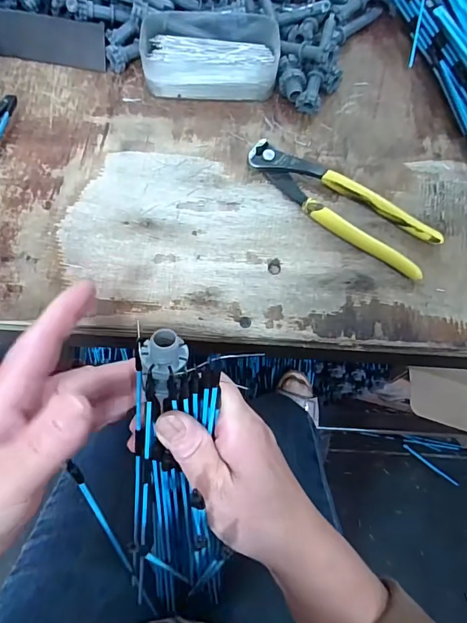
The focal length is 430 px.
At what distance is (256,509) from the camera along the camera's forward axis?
0.22m

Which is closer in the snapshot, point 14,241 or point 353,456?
point 14,241

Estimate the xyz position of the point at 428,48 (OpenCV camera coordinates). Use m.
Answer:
(0.183, -0.246, 0.404)

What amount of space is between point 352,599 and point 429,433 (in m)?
0.92

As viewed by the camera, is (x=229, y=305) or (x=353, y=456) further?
(x=353, y=456)

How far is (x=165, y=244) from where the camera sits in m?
0.34

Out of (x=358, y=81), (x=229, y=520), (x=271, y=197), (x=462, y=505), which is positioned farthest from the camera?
(x=462, y=505)

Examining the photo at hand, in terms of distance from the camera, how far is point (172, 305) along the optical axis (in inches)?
12.46

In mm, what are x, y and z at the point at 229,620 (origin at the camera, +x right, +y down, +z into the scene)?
(-3, 264, 368)

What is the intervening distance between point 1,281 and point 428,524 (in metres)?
1.05

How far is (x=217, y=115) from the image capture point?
38.9 centimetres

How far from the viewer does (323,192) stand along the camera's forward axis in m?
0.36

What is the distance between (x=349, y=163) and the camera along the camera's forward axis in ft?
1.23

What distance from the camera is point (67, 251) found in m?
0.33

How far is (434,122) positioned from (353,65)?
3.88 inches

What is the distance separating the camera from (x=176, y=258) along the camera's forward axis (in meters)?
0.33

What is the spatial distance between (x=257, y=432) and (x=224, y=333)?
96 mm

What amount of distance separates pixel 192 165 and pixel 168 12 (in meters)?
0.15

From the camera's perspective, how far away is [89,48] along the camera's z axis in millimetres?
397

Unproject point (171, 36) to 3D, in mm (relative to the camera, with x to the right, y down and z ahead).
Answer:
(-57, -252, 396)

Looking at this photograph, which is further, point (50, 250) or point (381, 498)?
point (381, 498)

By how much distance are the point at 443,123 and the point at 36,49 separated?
38.5 cm

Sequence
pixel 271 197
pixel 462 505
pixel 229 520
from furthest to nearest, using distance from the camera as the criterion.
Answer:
pixel 462 505, pixel 271 197, pixel 229 520
